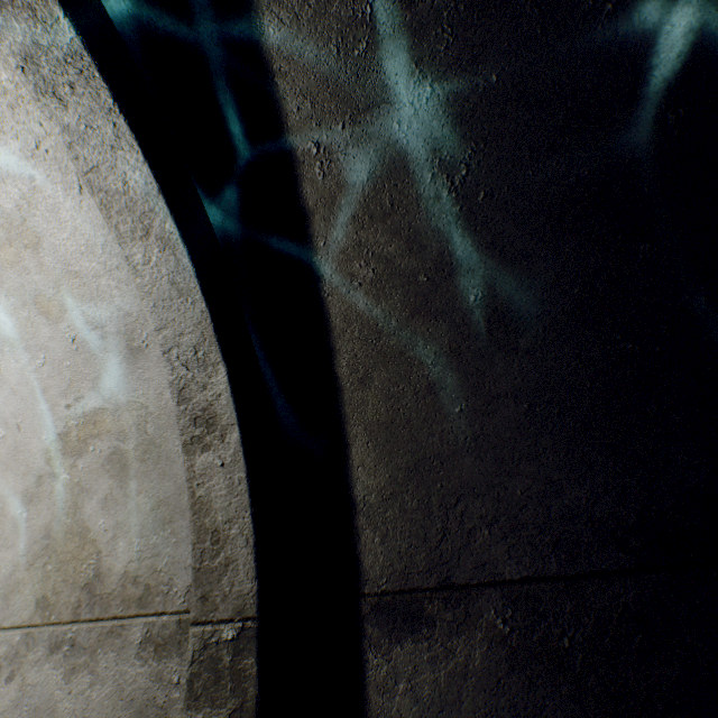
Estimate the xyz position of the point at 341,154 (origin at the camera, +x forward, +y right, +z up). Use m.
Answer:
(1.29, -0.06, 0.74)

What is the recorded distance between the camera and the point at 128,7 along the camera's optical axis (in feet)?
3.85

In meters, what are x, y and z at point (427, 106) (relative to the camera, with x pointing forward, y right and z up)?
(1.20, 0.23, 0.85)

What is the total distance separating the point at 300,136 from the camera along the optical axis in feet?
4.24

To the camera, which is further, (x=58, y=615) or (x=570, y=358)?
(x=58, y=615)

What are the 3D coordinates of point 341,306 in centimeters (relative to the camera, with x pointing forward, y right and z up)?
(141, -7, 20)

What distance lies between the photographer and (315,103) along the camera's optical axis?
125 cm

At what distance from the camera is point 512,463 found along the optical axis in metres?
1.22

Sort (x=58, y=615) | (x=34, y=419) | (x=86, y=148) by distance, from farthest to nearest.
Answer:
(x=34, y=419) > (x=58, y=615) > (x=86, y=148)

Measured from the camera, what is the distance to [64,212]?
1.53 m

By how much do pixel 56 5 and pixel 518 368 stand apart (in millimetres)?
1768

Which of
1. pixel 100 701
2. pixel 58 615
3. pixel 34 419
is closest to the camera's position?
pixel 100 701

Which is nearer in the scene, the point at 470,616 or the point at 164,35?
the point at 470,616

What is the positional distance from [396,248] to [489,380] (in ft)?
1.93

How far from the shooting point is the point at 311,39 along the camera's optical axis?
1.17m

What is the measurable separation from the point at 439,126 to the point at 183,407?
136 centimetres

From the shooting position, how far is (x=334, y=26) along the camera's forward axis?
3.77ft

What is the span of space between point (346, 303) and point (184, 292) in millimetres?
594

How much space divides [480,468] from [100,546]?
5.76ft

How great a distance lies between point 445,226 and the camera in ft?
4.21

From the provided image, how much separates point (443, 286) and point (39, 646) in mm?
2357

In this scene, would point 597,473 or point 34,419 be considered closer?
point 597,473

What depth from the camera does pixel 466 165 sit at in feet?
4.04
